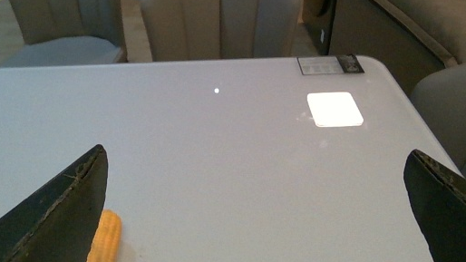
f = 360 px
how far is the corn at pixel <101, 257> off the gripper centerline, left or right?
A. right 15 centimeters
B. left 15 centimeters
-> B
tcp to the corn at pixel <101, 257> along the approach axis, how far
A. 34 centimeters
B. 17 centimeters
C. 8 centimeters
-> B
In the image, to point at the corn at pixel <101, 257>, up or down for the end effector?
A. down
B. up
-> A
